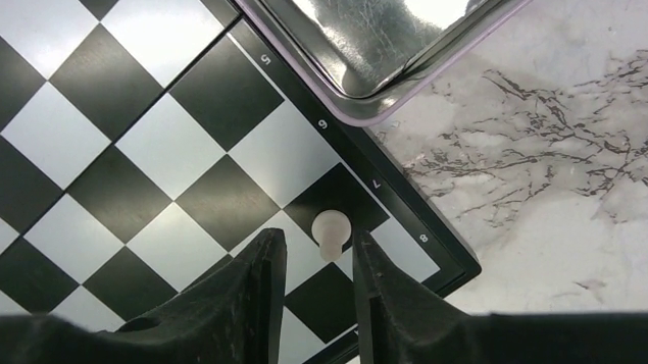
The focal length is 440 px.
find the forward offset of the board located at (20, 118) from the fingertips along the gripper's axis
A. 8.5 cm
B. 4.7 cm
B
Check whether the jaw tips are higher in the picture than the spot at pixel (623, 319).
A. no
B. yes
B
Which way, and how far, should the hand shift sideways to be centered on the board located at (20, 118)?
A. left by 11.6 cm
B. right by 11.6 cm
A
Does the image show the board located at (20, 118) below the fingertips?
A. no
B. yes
A
